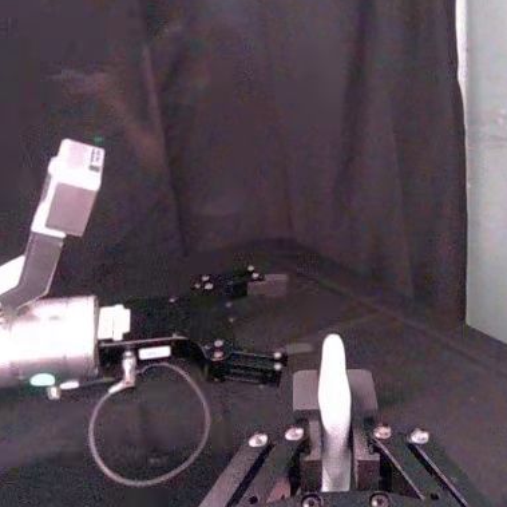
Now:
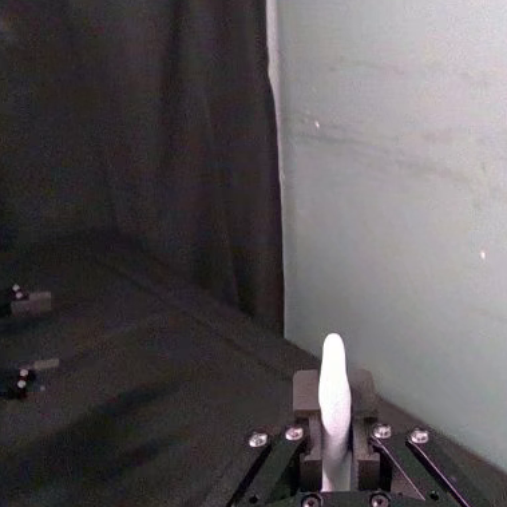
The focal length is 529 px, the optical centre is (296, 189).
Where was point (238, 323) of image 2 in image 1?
[462, 332]
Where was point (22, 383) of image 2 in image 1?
[277, 365]
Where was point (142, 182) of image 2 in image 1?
[321, 190]
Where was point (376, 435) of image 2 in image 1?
on the gripper
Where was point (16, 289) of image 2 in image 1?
[251, 270]
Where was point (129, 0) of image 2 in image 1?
[318, 2]
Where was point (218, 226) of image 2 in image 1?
[397, 239]
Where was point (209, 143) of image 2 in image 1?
[391, 149]
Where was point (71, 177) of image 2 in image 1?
[254, 183]
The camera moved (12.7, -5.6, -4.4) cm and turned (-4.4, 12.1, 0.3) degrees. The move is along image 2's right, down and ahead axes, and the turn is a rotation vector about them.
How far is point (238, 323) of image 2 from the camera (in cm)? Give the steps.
Match in image 1: (462, 332)
Lens distortion: small
Corrected for the turn = (462, 332) rotated by (4.4, -12.1, -0.3) degrees = (344, 284)
Shift in x = 344 - 238 = 106 px
Pixels from centre = 344 - 296 = 48 px
Depth = (focal length * move right - pixels from centre * move ahead) / shift = (529 * 12.7 - 48 * (-4.4)) / 106 = (6718.3 - (-211.2)) / 106 = 6929.5 / 106 = 65.4 cm
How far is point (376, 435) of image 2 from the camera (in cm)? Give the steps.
Match in image 1: it moves with the camera, so can't triangulate
Estimated depth ≈ 13.8 cm
